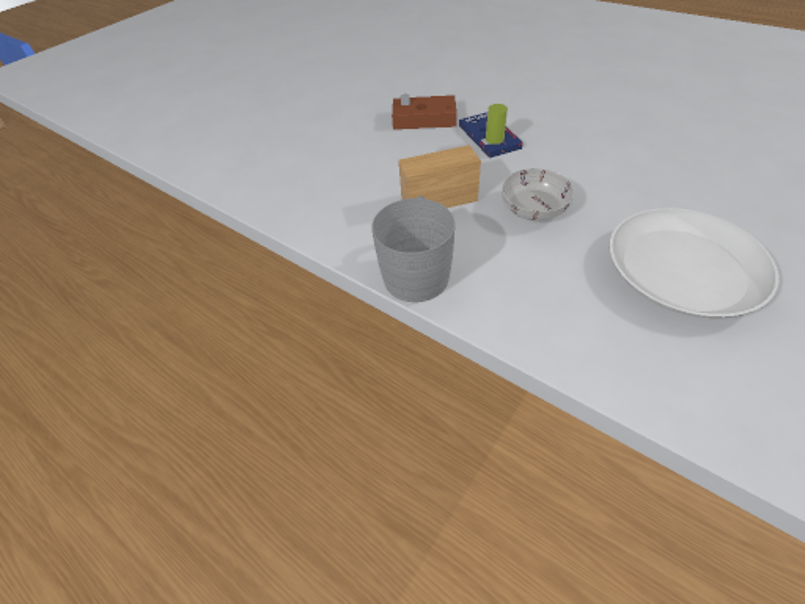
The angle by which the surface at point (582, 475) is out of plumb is 90 deg.
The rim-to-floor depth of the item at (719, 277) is 0.016 m.
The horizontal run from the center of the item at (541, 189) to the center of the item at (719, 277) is 0.171 m.
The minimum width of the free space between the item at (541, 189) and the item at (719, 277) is 0.056 m.
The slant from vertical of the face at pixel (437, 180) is 1 deg.
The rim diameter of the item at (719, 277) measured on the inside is 0.145 m.
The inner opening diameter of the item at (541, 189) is 0.079 m.
